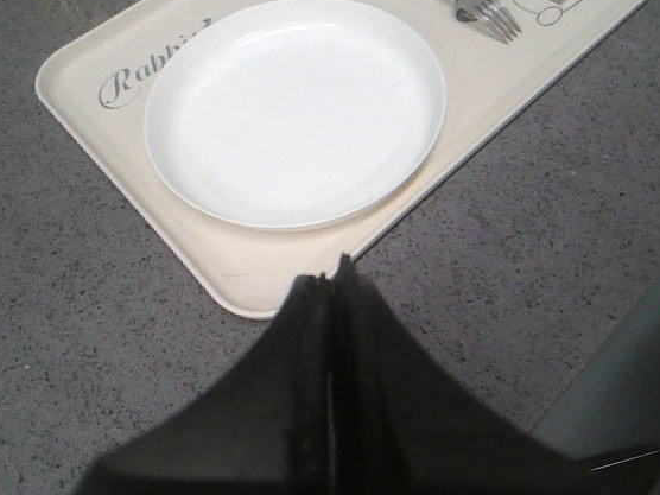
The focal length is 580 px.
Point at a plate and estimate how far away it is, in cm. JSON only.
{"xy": [299, 109], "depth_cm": 37.2}
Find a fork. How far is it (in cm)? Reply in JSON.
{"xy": [475, 5], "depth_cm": 40.9}
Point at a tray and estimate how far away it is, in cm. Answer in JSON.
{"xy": [93, 84], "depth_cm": 40.5}
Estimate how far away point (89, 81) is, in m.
0.41
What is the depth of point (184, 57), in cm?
38.6
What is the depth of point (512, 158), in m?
0.34
